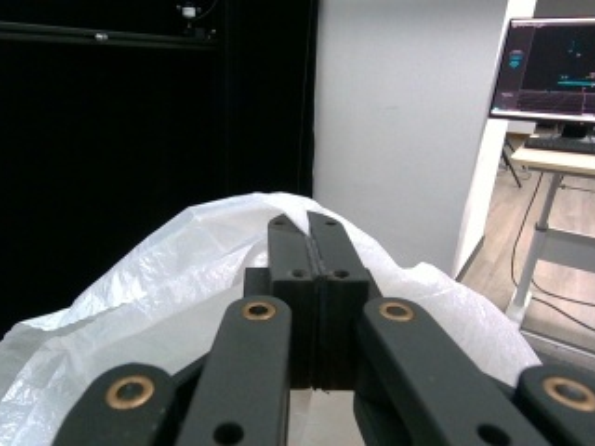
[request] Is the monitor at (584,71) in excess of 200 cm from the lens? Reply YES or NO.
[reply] NO
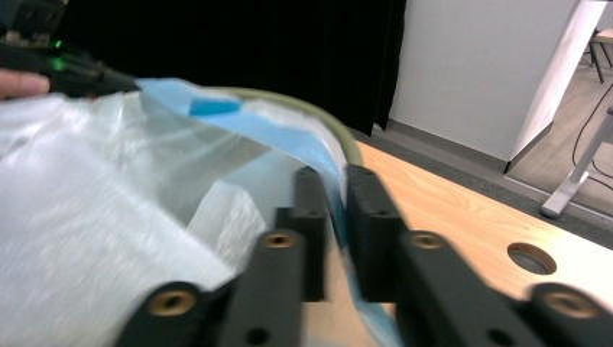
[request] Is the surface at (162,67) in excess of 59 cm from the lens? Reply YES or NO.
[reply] YES
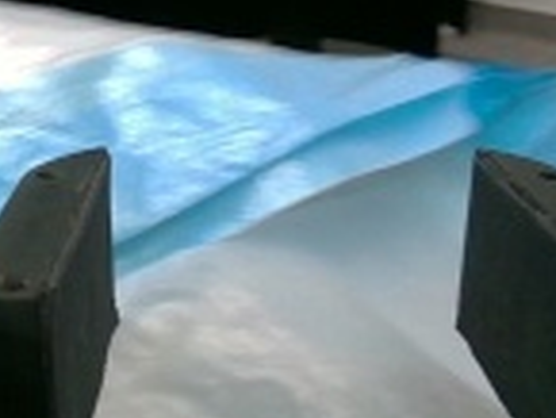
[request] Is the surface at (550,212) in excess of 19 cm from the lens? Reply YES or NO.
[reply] NO
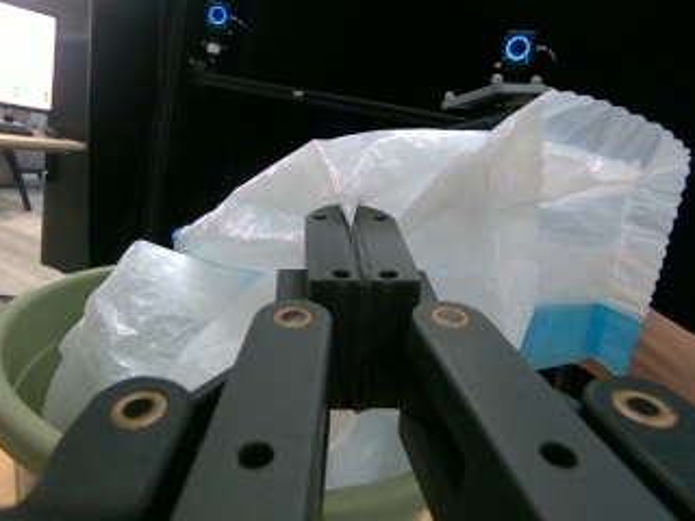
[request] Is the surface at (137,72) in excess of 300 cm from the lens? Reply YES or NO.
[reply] NO
